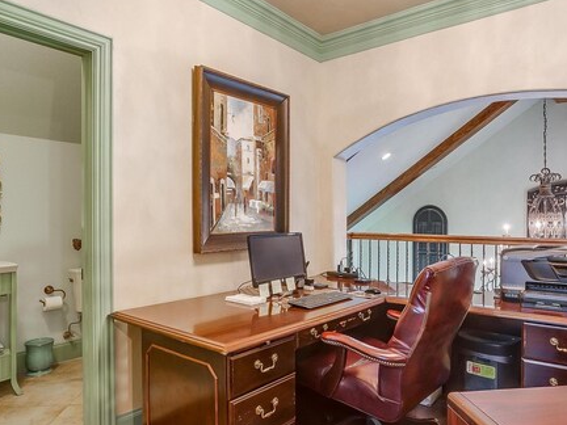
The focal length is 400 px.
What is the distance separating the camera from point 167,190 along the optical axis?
2.54 meters

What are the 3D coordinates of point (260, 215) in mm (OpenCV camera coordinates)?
(-161, 27, 3031)

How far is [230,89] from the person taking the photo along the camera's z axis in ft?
9.26

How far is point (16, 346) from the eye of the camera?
3313 mm

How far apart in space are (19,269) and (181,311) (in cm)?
210

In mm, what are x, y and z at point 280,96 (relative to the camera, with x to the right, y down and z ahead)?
(-13, -900, 3164)

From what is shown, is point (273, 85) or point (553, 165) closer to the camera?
point (273, 85)

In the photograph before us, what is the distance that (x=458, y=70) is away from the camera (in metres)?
2.87

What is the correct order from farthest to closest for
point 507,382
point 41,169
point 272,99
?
point 41,169
point 272,99
point 507,382

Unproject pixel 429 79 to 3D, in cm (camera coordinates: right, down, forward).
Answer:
(113, -102, 301)

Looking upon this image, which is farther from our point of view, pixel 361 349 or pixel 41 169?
pixel 41 169

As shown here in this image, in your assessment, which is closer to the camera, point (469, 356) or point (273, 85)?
point (469, 356)

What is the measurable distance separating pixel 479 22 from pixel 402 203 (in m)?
5.91

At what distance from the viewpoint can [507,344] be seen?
8.08 feet

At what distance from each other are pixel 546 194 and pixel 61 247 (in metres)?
5.63

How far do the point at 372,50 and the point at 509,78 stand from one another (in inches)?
45.0

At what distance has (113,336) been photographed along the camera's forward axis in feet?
7.43

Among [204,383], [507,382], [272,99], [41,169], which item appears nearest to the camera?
[204,383]

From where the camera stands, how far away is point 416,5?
9.86ft

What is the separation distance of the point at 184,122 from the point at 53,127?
5.47 feet

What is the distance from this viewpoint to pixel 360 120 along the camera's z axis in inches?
134

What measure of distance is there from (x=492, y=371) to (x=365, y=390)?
3.73ft

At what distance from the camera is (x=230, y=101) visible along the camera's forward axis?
2830 mm
